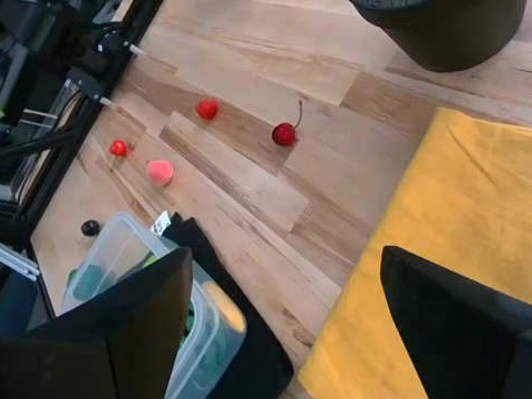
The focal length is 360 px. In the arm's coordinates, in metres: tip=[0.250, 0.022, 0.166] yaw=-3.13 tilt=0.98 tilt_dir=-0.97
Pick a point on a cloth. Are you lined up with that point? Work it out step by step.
Cloth: pixel (495, 212)
Where the gripper would land if lowered vertically: (446, 310)
Gap right in the image ~ 0.042 m
Gap up in the image ~ 0.057 m
Image right, in the arm's axes = (cos(yaw), sin(yaw)) = (cos(-3.13), sin(-3.13)) = (-1.000, -0.012)
Image up, in the arm's axes = (-sin(yaw), cos(yaw)) = (0.012, -1.000)
Move = gap right * image right + gap up * image up = 0.042 * (-1.000, -0.012) + 0.057 * (0.012, -1.000) = (-0.041, -0.058) m
New position = tip + move = (0.250, 0.022) + (-0.041, -0.058) = (0.209, -0.036) m
Distance to move = sqrt((-0.041)**2 + (-0.058)**2) = 0.071 m
Lined up (within 0.02 m)? 0.071 >= 0.02, so no
